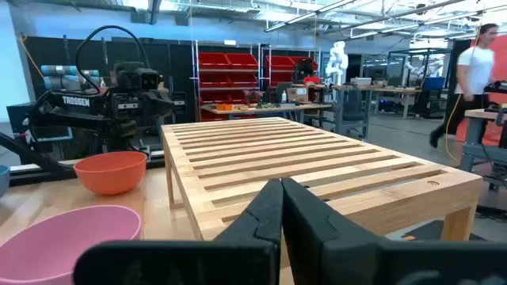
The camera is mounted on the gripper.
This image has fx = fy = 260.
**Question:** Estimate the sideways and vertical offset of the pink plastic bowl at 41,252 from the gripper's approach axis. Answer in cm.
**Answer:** 28.7 centimeters left, 19.0 centimeters down

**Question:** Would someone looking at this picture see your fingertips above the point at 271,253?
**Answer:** yes

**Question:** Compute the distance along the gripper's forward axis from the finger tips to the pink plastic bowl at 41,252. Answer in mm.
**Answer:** 159 millimeters

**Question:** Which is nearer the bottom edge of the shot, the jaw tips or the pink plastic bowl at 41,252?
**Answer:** the pink plastic bowl at 41,252

